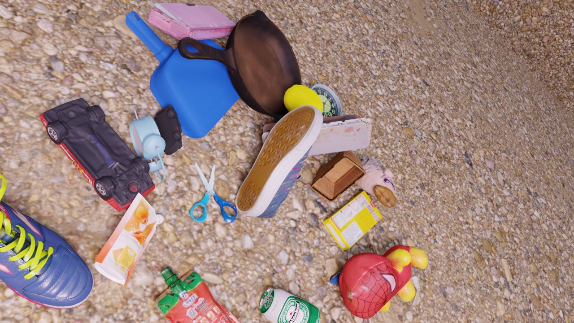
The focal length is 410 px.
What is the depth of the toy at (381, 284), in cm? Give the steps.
Edge pixels: (342, 269), (425, 268)
Real size ≈ 16.4 cm
Size in the image = √((425 − 342)² + (269 − 268)²) = 83 px
Distance = focal length × real size ÷ size in the image = 410 × 16.4 ÷ 83 = 81.0 cm
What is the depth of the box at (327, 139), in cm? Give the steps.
Edge pixels: (262, 141), (371, 129)
Real size ≈ 22.7 cm
Size in the image = √((371 − 262)² + (141 − 129)²) = 110 px
Distance = focal length × real size ÷ size in the image = 410 × 22.7 ÷ 110 = 84.6 cm
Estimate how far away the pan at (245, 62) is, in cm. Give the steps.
Edge pixels: (183, 38), (285, 114)
Real size ≈ 26.2 cm
Size in the image = √((285 − 183)² + (114 − 38)²) = 127 px
Distance = focal length × real size ÷ size in the image = 410 × 26.2 ÷ 127 = 84.6 cm
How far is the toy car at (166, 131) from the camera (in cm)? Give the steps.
Edge pixels: (162, 108), (176, 151)
Real size ≈ 8.1 cm
Size in the image = √((176 − 162)² + (151 − 108)²) = 45 px
Distance = focal length × real size ÷ size in the image = 410 × 8.1 ÷ 45 = 73.8 cm
